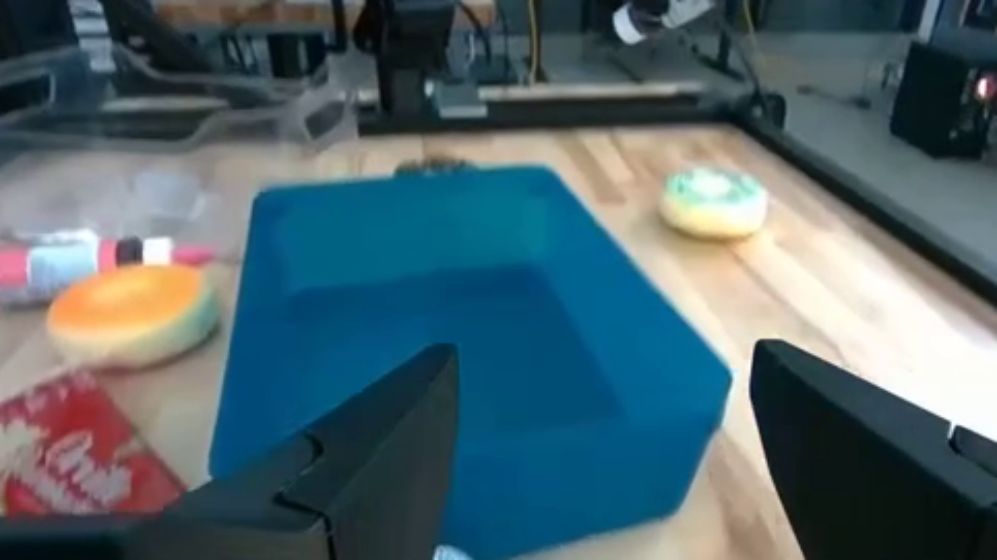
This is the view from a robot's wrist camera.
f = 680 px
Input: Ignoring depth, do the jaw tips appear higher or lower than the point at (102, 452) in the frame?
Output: higher
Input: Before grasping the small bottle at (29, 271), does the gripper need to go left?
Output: yes
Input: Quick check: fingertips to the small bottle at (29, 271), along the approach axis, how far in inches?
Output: 10.5
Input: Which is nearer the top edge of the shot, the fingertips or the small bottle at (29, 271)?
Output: the small bottle at (29, 271)
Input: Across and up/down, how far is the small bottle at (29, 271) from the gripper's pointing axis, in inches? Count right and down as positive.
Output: [-12.6, 3.4]
